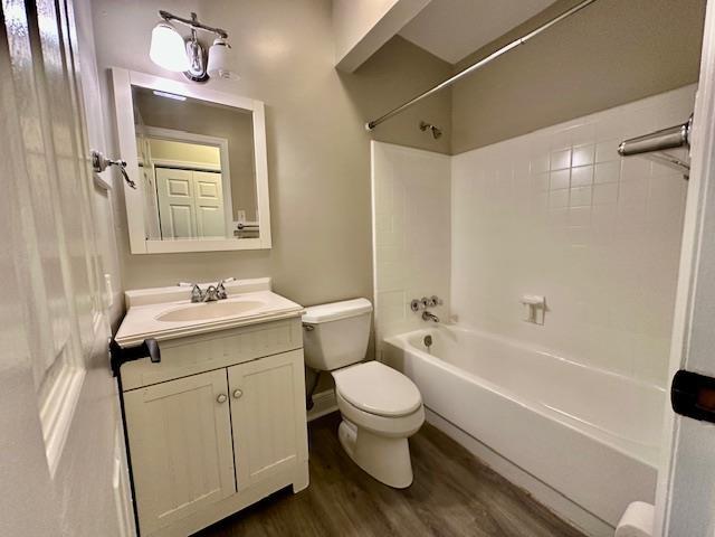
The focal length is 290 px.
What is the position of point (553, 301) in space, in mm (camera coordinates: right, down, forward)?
(1157, 194, 1730)

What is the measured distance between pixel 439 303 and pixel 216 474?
172cm

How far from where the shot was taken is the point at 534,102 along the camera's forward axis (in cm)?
175

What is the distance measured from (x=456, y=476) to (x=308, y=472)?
2.31ft

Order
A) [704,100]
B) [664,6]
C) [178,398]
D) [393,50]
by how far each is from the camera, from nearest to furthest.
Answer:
[704,100] < [178,398] < [664,6] < [393,50]

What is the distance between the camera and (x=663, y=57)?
4.24ft

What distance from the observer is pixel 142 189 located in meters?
1.27

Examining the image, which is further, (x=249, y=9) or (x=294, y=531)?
(x=249, y=9)

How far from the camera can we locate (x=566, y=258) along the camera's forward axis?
1.65 m

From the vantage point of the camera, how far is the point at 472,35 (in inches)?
73.7

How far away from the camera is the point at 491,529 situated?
1.15 metres

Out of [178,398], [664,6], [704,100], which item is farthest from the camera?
[664,6]

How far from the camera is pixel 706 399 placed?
387 mm

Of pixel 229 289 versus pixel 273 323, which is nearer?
pixel 273 323

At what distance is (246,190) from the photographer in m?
1.50

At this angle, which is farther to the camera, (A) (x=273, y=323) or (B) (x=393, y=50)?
(B) (x=393, y=50)

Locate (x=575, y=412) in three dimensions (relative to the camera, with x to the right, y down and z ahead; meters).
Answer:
(1.18, 0.78, 1.59)

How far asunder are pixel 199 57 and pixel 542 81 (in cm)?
182

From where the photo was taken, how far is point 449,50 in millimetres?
2029

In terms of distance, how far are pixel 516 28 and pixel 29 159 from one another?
2398 millimetres

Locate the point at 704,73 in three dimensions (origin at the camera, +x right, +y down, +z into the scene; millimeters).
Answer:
(468, -263, 396)

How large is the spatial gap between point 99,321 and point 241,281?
0.98 metres

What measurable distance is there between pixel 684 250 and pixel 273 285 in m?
1.53
